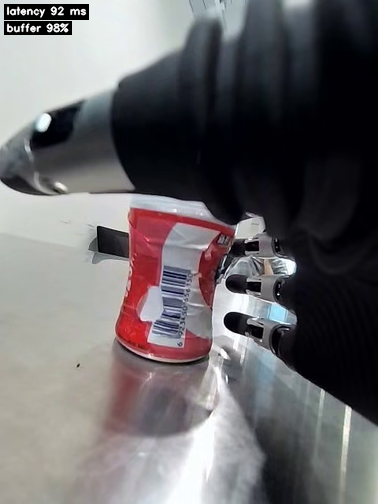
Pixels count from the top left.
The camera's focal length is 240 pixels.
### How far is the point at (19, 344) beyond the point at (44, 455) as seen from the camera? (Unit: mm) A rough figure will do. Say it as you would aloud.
Sixty-four millimetres

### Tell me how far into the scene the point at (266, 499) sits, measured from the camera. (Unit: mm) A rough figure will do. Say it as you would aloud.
Eighty-nine millimetres

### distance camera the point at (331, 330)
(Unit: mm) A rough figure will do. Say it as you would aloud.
Seventy-three millimetres

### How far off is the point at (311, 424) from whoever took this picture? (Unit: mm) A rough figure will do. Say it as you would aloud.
One hundred thirty-five millimetres

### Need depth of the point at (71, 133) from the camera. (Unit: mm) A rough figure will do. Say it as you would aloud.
Sixty-six millimetres

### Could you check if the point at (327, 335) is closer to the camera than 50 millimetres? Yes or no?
No

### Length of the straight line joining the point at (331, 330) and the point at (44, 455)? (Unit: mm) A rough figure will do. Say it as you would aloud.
One hundred ten millimetres

